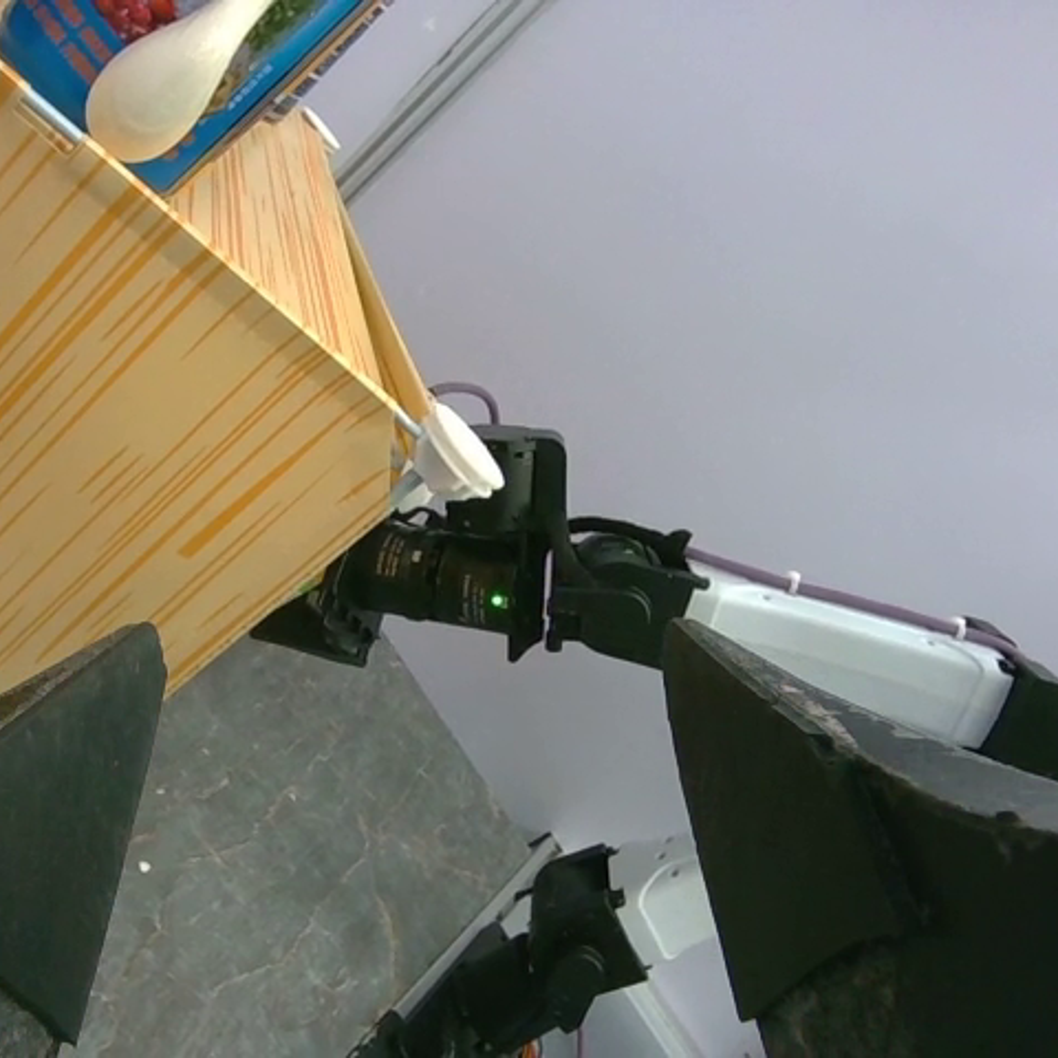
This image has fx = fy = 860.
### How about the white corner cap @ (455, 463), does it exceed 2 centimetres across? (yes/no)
yes

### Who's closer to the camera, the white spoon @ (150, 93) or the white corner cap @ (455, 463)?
the white spoon

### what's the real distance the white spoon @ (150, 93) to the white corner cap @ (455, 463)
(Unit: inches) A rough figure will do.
5 inches

